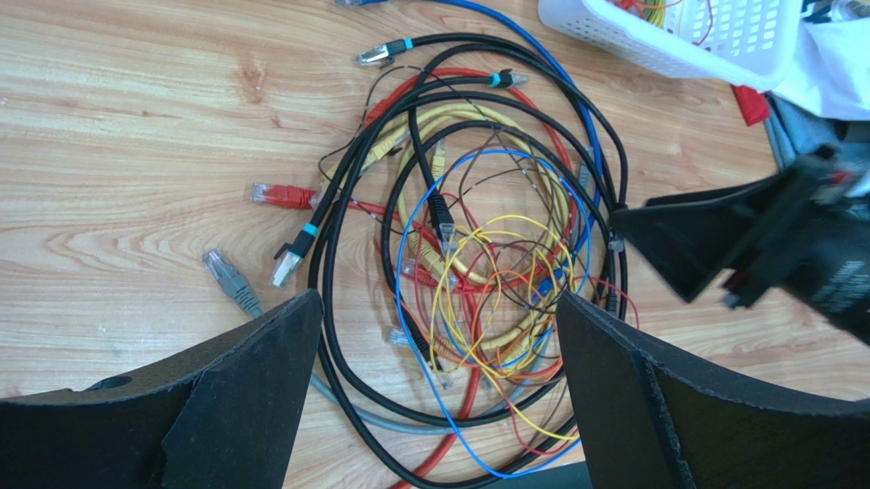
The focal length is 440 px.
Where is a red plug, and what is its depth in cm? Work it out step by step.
Pixel: (285, 195)
Endpoints: (252, 191), (310, 199)
Size in pixels = √((310 − 252)² + (199 − 191)²) = 59 px
Actual size ≈ 3.6 cm
Depth = focal length × actual size / size in pixels = 440 × 3.6 / 59 = 26.8 cm
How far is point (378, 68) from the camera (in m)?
0.342
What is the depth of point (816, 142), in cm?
55.2
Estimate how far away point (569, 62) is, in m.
0.432
